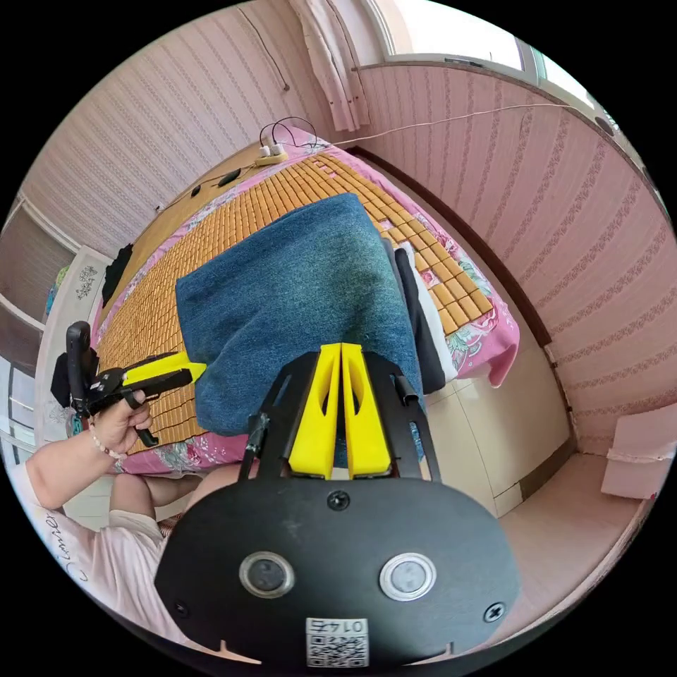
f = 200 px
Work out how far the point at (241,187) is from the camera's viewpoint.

Roughly 739 millimetres

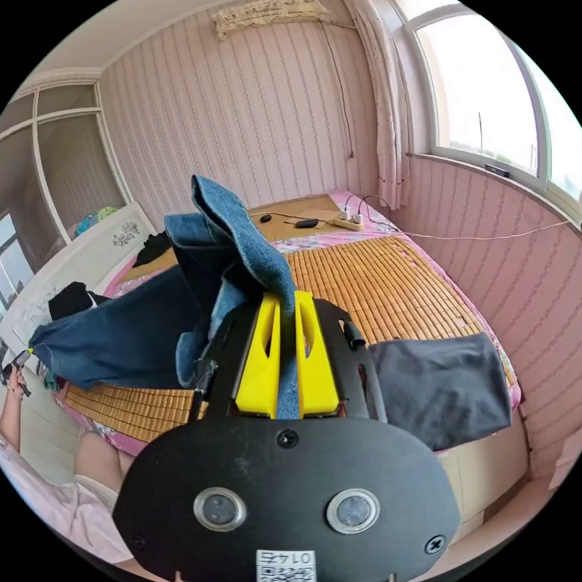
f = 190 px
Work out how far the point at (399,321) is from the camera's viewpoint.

Roughly 571 millimetres

